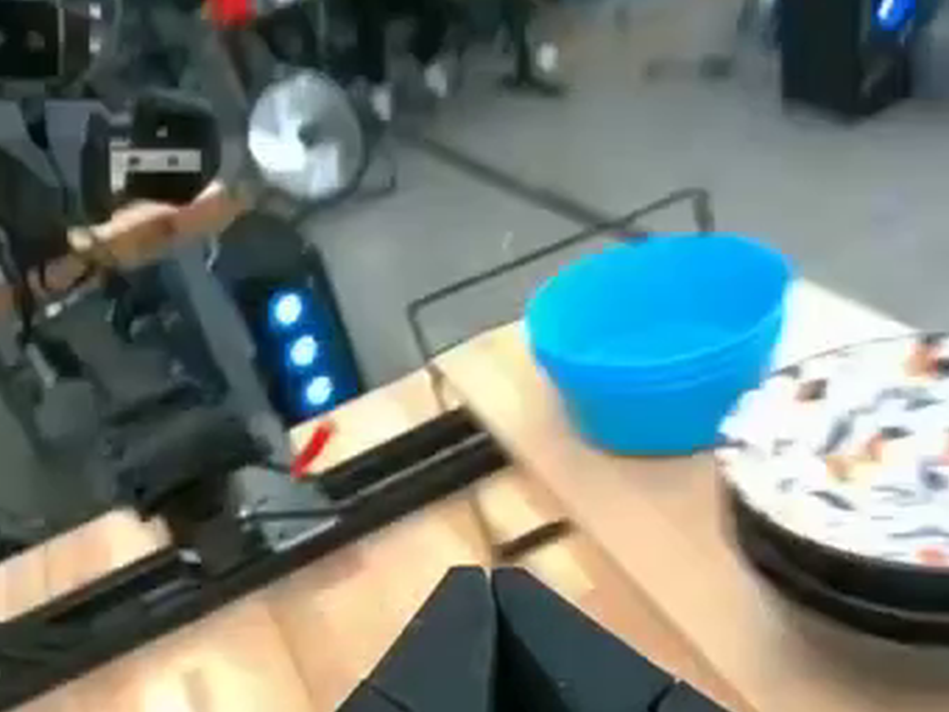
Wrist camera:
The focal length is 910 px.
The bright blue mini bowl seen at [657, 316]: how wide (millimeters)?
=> About 104mm.
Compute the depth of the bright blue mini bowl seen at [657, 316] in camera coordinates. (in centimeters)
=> About 46.0cm.
